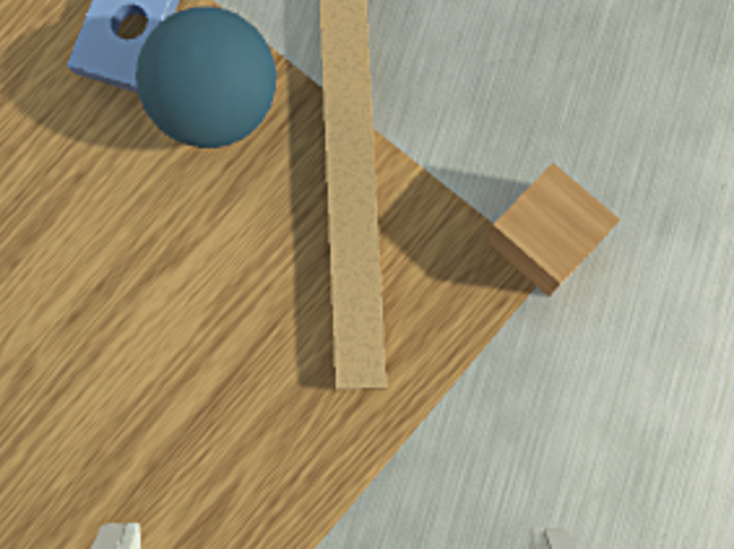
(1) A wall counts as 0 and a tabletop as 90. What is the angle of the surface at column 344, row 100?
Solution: Approximately 90°.
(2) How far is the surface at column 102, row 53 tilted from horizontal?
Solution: Approximately 0°.
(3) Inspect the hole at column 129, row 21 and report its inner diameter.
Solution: Approximately 2.0 cm.
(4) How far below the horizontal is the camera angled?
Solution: Approximately 79°.
